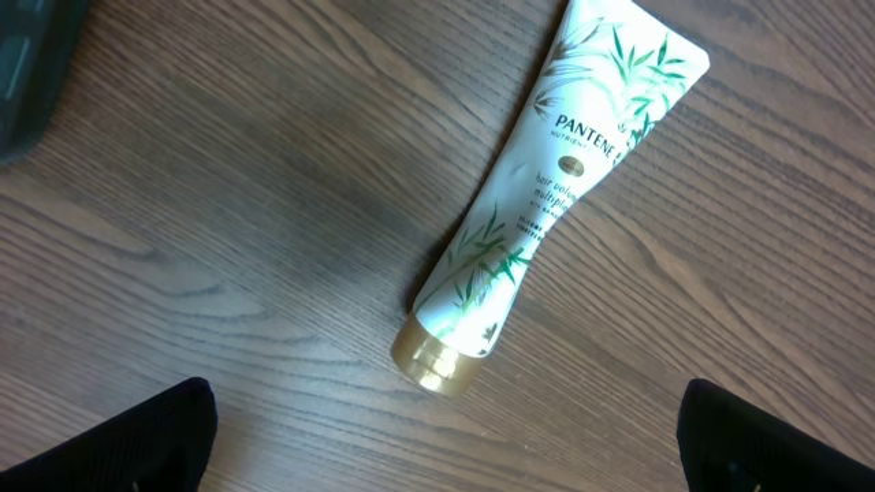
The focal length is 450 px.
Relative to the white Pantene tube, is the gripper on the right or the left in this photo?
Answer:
left
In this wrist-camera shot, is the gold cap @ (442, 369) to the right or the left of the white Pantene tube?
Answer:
left
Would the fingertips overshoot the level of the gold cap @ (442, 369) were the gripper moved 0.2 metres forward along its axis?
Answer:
yes
